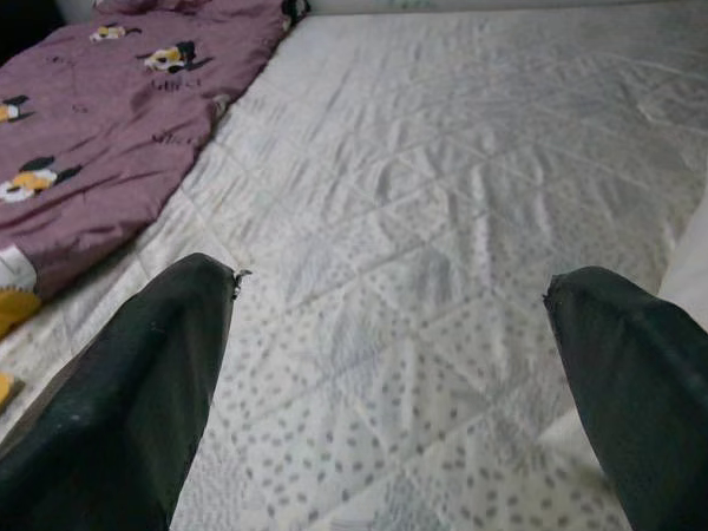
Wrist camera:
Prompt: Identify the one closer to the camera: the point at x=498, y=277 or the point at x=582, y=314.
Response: The point at x=582, y=314.

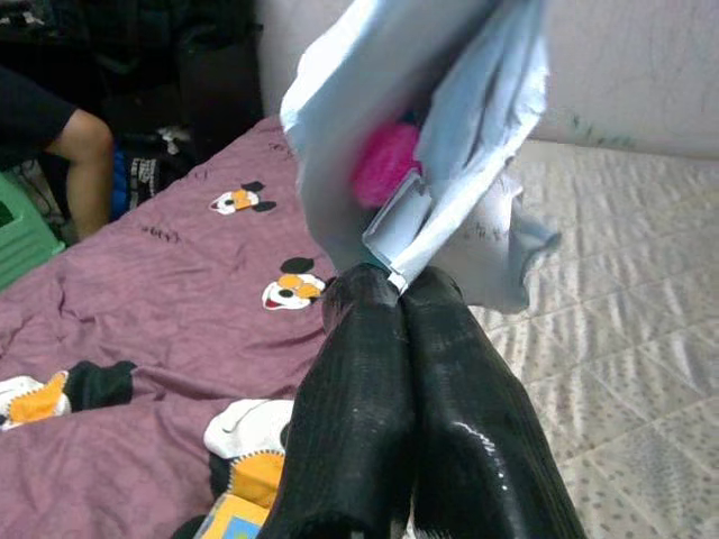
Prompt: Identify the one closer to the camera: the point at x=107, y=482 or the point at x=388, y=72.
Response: The point at x=388, y=72.

